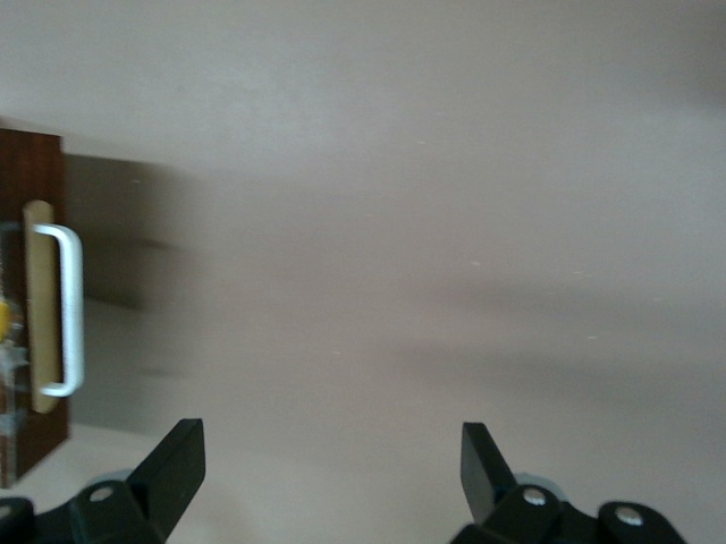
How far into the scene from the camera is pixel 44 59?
0.49 meters

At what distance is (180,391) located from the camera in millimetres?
567

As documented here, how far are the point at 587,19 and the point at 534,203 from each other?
0.594ft

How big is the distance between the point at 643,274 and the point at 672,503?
286mm

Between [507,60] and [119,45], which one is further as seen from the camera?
[119,45]

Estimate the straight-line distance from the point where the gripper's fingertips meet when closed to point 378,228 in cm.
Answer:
34.6

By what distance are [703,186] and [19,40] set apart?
2.480ft

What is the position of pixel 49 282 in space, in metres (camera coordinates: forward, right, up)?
(0.407, -0.296, -0.008)

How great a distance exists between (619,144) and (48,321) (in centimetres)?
58.7

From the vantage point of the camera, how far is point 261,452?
573mm

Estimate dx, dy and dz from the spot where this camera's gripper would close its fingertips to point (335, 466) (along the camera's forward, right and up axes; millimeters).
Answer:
(400, -29, -189)

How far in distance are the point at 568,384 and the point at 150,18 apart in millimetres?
619

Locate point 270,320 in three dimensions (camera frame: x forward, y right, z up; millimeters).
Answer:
(531, -115, -56)

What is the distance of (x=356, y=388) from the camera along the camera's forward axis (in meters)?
0.54

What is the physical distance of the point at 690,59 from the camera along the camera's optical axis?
419 mm

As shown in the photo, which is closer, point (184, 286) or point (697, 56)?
point (697, 56)

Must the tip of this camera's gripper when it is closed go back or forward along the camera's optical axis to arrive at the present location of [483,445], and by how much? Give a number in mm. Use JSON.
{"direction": "back", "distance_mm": 36}

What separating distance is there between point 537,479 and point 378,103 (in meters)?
0.48

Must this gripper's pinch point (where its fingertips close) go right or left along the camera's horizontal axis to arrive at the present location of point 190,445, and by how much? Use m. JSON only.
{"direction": "left", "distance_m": 0.045}

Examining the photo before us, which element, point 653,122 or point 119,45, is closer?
point 653,122

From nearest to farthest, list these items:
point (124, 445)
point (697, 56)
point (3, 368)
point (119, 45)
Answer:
point (3, 368) → point (697, 56) → point (119, 45) → point (124, 445)

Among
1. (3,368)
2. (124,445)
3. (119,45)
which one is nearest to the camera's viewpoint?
(3,368)

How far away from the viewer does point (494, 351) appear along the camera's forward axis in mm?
505

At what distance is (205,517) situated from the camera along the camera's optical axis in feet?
1.99

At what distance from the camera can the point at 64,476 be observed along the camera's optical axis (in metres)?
0.62

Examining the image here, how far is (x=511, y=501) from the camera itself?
10.4 centimetres

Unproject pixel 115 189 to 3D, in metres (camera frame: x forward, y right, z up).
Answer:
(0.518, -0.298, 0.100)
